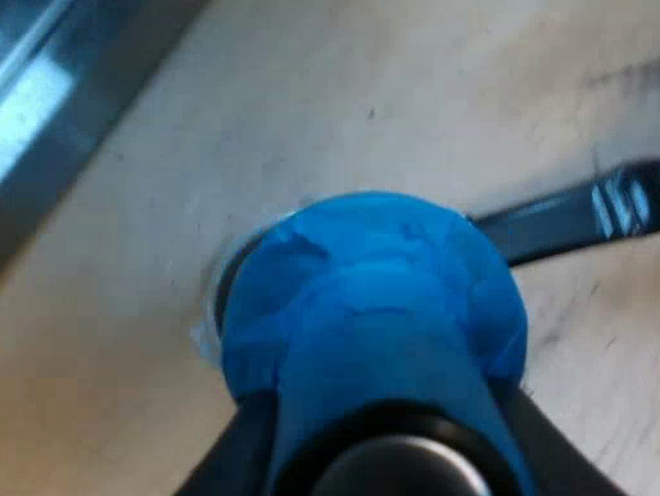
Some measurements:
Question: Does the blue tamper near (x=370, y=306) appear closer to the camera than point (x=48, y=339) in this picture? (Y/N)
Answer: Y.

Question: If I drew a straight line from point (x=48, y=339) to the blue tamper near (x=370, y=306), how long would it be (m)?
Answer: 0.186 m.

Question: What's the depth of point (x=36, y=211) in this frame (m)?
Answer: 0.236 m.

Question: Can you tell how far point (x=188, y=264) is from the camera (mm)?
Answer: 268 mm.

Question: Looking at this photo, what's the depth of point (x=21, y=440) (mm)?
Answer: 254 mm.

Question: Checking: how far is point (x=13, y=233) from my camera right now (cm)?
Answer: 23.1 cm.

